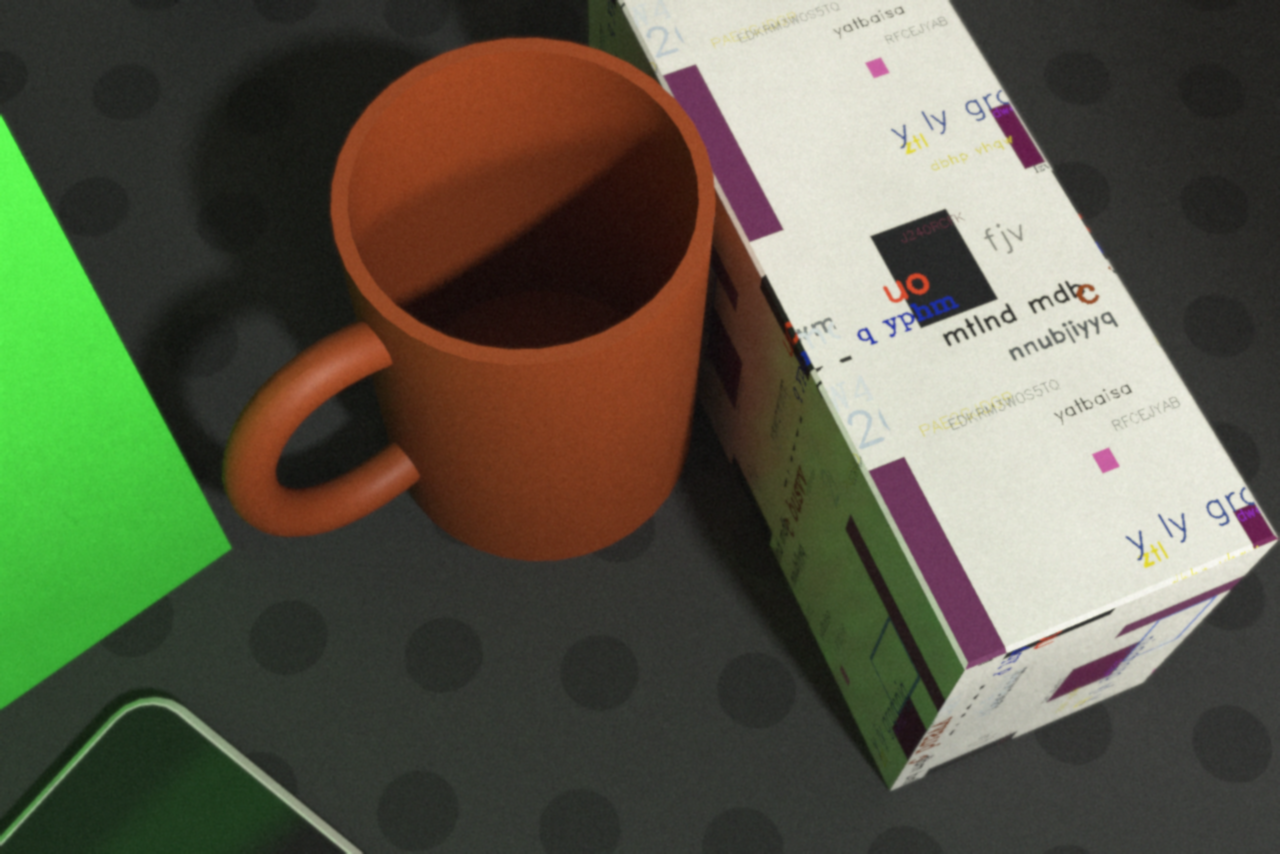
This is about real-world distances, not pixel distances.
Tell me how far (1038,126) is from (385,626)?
0.204m

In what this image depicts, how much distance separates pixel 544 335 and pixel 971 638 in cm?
15.1

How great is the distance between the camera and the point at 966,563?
0.983ft

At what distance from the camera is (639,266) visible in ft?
1.270

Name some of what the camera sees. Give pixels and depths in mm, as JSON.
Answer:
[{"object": "mug", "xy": [506, 254], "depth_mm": 398}]

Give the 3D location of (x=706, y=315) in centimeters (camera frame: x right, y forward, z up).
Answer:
(1.4, 37.3, 2.4)

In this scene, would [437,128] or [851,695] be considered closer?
[437,128]

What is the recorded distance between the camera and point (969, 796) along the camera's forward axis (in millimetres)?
370

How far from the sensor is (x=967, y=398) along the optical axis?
1.027 feet

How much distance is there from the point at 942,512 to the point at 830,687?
0.087m

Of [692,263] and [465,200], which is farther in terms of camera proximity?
[465,200]

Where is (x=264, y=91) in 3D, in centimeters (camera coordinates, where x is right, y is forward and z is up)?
(-9.4, 44.2, 8.4)

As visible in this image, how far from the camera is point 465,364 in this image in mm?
307

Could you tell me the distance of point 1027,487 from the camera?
1.003ft

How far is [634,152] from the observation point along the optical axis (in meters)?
0.350

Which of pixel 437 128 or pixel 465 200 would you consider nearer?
pixel 437 128

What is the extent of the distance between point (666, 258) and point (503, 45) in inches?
2.41

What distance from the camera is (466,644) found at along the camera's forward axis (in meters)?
0.382
